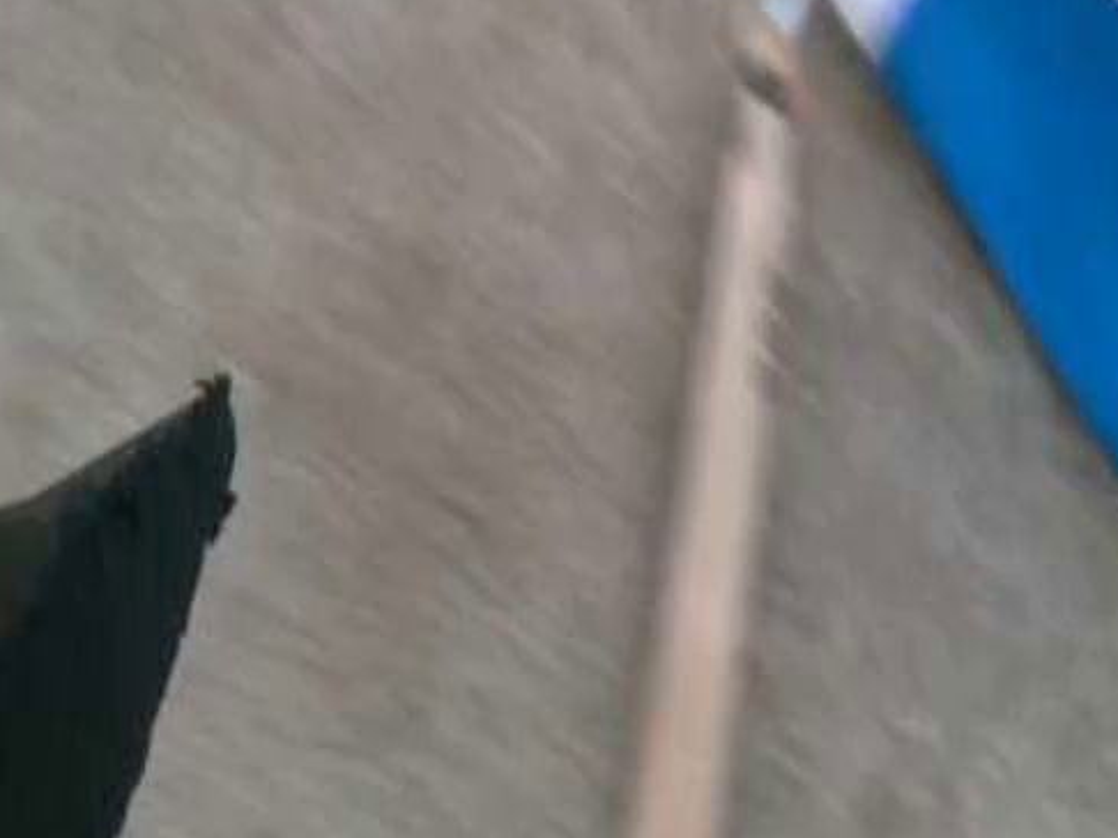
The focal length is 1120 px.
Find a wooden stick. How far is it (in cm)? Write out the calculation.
Location: (695, 657)
Edges: (662, 590), (748, 602)
Span in the image = sqrt((748 - 662)**2 + (602 - 590)**2) = 87 px
Actual span ~ 1.7 cm
Distance from the camera = focal length * actual span / span in the image = 1120 * 1.7 / 87 = 21.9 cm
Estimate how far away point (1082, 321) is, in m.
0.22
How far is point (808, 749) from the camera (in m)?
0.21
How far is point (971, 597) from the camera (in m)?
0.22
